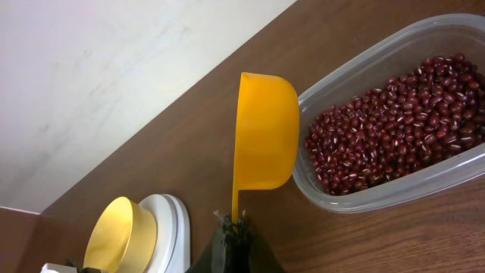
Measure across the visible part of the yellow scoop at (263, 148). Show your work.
True size: about 2.8 cm
Endpoints: (234, 147), (297, 150)
Apparent size = sqrt((297 - 234)^2 + (150 - 147)^2) = 63 px
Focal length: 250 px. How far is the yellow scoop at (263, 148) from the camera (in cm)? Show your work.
Depth = focal length * true size / apparent size = 250 * 2.8 / 63 = 11.1 cm
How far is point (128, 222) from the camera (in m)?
0.377
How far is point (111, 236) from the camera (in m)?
0.375
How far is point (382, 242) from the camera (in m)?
0.203
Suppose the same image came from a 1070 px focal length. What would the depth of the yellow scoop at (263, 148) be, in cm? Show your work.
Depth = focal length * true size / apparent size = 1070 * 2.8 / 63 = 47.6 cm
